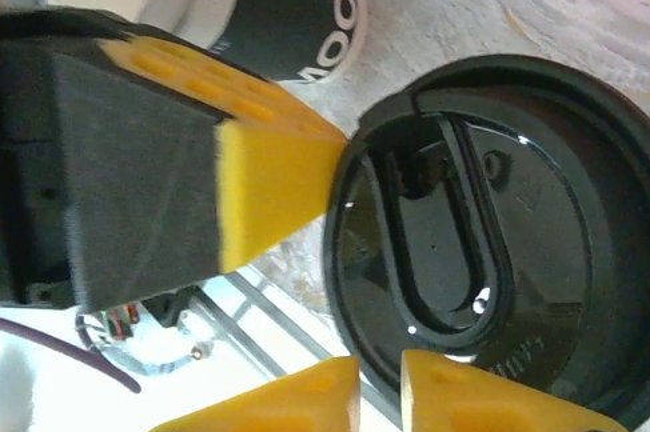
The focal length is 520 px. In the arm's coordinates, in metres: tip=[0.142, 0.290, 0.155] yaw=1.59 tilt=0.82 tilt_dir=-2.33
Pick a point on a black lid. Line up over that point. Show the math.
Black lid: at (535, 247)
Going straight down, the gripper lands at: (596, 293)
Offset right in the image ≈ 0.023 m (as if seen from straight overhead; perspective puts the point's pixel left of the landing spot)
Offset up in the image ≈ 0.023 m
Image right, in the arm's axes = (cos(yaw), sin(yaw)) = (cos(1.59), sin(1.59)) = (-0.019, 1.000)
Image up, in the arm's axes = (-sin(yaw), cos(yaw)) = (-1.000, -0.019)
Move = offset right * image right + offset up * image up = 0.023 * (-0.019, 1.000) + 0.023 * (-1.000, -0.019) = (-0.023, 0.023) m
New position = tip + move = (0.142, 0.290) + (-0.023, 0.023) = (0.119, 0.313) m
Length of the move = sqrt((-0.023)^2 + 0.023^2) = 0.033 m
Lined up already (within 0.02 m)? 0.033 >= 0.02, so no
